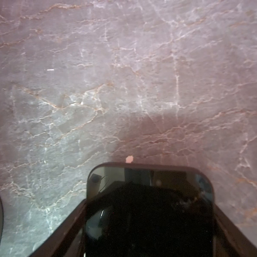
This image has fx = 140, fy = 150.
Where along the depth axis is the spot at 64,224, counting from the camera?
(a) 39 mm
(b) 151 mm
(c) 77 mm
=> (c)
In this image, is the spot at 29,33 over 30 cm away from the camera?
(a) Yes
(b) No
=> (b)
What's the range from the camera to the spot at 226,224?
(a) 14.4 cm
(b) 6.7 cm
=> (b)
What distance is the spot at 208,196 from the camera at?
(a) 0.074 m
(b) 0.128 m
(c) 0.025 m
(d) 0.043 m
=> (a)
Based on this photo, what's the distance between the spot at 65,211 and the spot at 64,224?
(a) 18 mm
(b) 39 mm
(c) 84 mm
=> (b)
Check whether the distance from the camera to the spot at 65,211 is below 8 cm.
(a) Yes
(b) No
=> (b)
